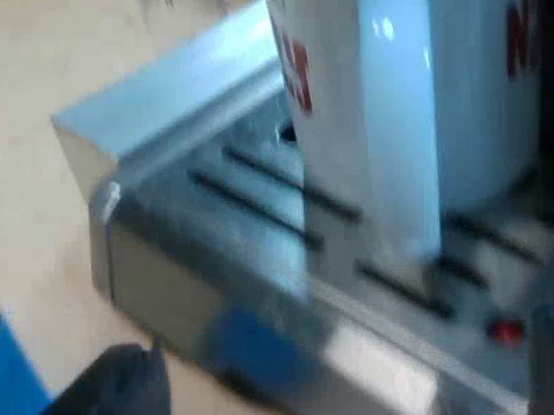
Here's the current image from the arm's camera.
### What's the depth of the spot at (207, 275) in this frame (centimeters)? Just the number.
26.3

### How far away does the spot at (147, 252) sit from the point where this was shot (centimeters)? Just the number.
28.4

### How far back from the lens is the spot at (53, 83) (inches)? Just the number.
19.5

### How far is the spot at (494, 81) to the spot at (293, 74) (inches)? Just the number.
2.3

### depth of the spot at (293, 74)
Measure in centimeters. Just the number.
24.8

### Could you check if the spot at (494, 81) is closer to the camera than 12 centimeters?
no

